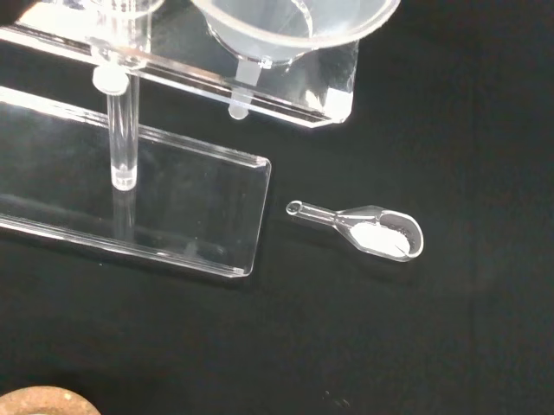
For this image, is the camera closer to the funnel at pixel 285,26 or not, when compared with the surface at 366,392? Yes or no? Yes.
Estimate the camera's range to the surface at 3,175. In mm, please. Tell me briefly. The surface at 3,175 sits about 348 millimeters away.
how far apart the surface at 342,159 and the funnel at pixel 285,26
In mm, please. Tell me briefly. 229 millimeters
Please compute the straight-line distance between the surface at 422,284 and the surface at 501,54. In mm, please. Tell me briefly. ~268 millimeters
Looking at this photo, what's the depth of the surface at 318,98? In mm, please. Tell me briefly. Around 210 millimeters.
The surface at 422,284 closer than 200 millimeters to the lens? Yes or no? No.
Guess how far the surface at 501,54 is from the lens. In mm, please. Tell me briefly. Close to 525 millimeters.
